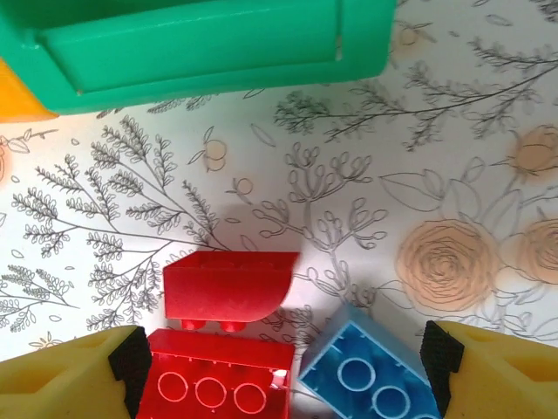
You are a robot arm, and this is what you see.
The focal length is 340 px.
[request] A point one quarter of the way from the red brick at (214, 382) toward the blue brick at (366, 377) lies on which side of the red brick at (214, 382), left or right?
[reply] right
[request] Cutting the print down the middle and keeping only the right piece, would you still have most of the blue brick at (366, 377)?
[reply] yes
